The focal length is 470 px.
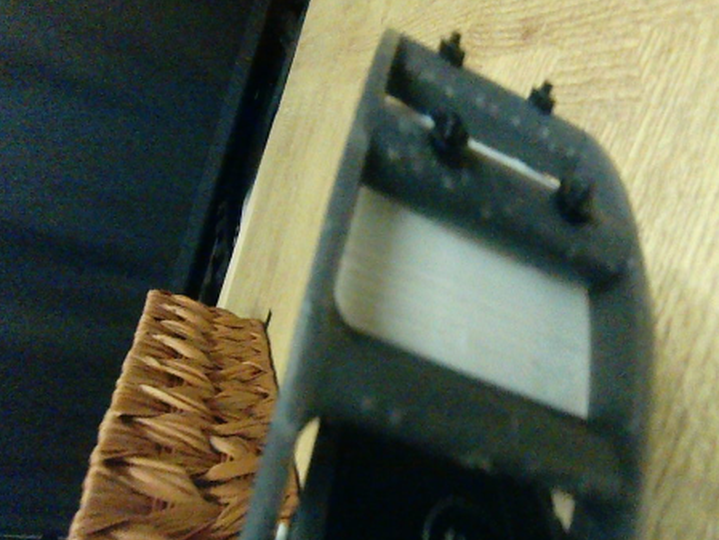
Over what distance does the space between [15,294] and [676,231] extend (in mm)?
762

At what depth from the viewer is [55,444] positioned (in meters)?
0.665

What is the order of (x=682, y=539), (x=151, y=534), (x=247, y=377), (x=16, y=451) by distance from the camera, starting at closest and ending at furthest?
(x=682, y=539) < (x=151, y=534) < (x=247, y=377) < (x=16, y=451)

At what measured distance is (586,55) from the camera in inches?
4.50

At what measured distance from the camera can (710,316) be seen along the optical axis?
0.076 m

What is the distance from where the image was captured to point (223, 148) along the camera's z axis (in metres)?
0.722

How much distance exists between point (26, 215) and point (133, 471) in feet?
1.992

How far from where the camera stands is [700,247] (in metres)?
0.079

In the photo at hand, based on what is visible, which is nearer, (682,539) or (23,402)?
(682,539)

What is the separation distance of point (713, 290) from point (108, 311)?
0.747 metres

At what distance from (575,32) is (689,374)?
9.5 centimetres

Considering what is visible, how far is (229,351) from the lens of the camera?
28.4 cm

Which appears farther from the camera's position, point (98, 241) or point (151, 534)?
point (98, 241)

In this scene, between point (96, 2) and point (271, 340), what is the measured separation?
59.1 cm

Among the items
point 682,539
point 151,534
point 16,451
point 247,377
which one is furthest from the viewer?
point 16,451

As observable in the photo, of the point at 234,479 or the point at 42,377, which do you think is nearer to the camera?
the point at 234,479

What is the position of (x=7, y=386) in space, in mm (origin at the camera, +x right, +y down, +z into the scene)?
(-480, 157, 636)

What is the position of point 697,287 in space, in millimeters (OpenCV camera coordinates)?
(59, 3, 79)

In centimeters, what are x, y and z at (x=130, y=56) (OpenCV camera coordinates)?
(-33.4, -30.6, 64.8)

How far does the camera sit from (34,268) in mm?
637

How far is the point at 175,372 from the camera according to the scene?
9.18 inches

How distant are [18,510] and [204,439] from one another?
25.84 inches

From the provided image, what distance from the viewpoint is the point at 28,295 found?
2.093 feet
